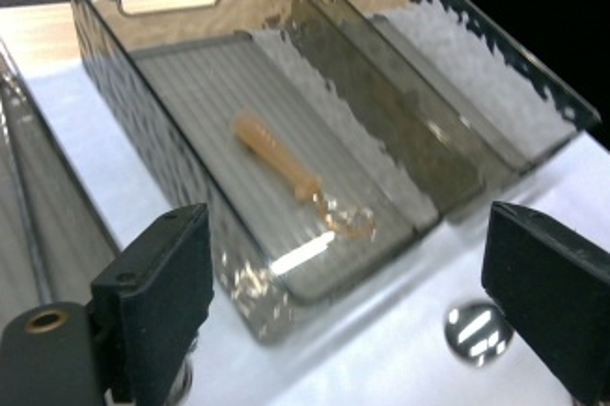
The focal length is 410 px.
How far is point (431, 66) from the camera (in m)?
0.456
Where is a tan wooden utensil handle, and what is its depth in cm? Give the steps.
Location: (249, 129)
Edge pixels: (236, 117), (314, 195)
Apparent size = sqrt((314 - 236)^2 + (195 - 117)^2) = 110 px
Actual size: about 8.3 cm
Distance from the camera = focal length * actual size / apparent size = 410 * 8.3 / 110 = 30.9 cm
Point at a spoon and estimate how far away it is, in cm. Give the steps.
Location: (347, 220)
Edge pixels: (233, 123), (368, 235)
Apparent size = sqrt((368 - 233)^2 + (235 - 123)^2) = 175 px
Actual size: about 13.0 cm
Distance from the camera = focal length * actual size / apparent size = 410 * 13.0 / 175 = 30.5 cm
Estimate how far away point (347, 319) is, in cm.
25.7
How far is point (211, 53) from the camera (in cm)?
35.4
